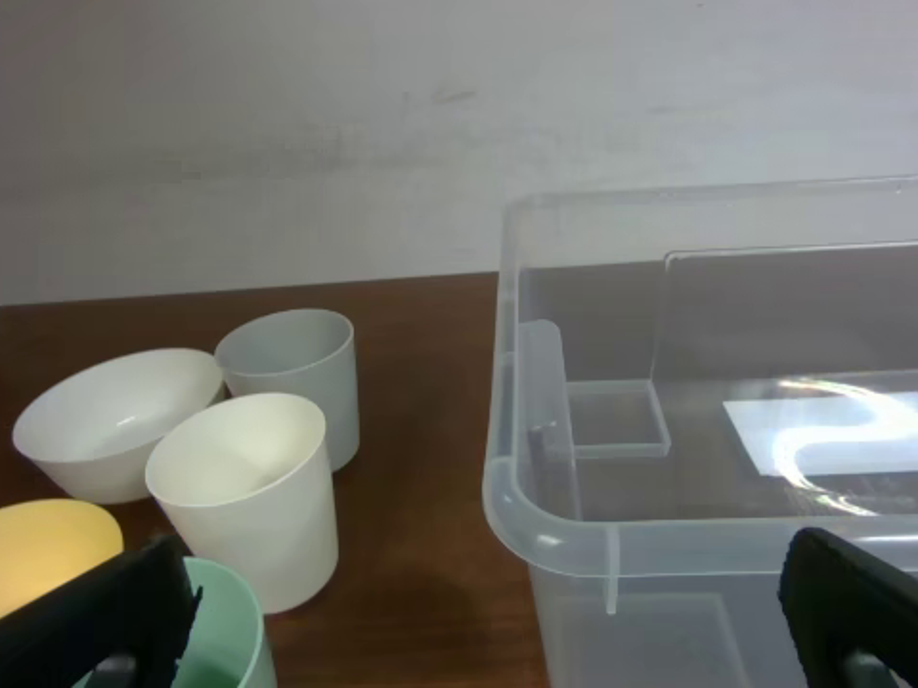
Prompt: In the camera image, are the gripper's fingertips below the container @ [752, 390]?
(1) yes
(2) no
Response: 1

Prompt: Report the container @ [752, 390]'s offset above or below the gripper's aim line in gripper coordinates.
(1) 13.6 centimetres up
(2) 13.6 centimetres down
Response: 2

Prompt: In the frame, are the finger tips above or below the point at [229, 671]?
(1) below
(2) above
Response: 2

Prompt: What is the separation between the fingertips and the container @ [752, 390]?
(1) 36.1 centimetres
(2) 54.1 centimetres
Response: 1

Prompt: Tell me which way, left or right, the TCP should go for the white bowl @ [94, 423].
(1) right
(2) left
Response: 2

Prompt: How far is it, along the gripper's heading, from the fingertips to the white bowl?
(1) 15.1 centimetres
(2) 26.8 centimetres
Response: 2

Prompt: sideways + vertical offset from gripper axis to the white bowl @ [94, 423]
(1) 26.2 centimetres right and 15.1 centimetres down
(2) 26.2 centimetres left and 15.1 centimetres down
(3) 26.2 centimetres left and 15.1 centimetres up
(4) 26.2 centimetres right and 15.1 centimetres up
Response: 2

